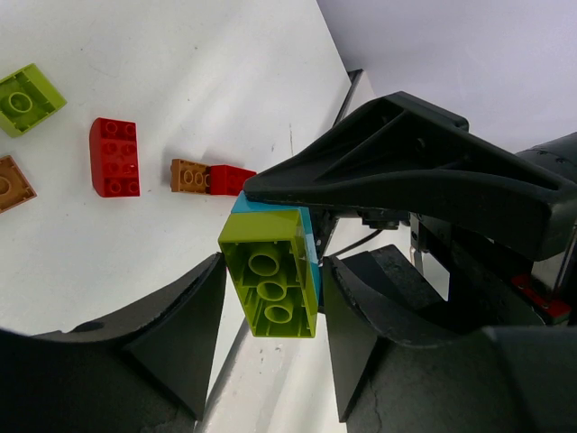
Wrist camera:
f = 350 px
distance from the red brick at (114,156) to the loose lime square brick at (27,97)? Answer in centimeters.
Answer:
6.9
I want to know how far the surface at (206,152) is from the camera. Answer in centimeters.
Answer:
38.7
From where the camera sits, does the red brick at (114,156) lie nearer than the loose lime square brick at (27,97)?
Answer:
Nope
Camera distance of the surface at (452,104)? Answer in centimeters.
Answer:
68.6
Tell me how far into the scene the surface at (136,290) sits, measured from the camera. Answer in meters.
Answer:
0.322
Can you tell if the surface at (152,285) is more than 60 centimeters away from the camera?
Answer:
Nope
